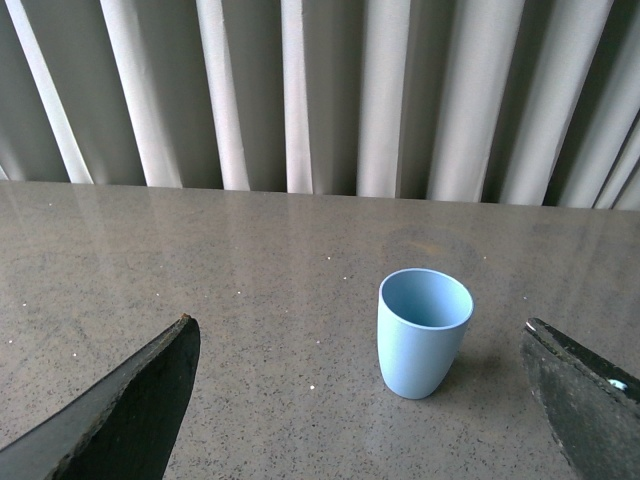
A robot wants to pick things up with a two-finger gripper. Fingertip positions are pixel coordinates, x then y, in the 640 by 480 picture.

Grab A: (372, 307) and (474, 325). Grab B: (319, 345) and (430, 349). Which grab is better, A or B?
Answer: A

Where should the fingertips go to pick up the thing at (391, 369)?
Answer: [[370, 310], [474, 334]]

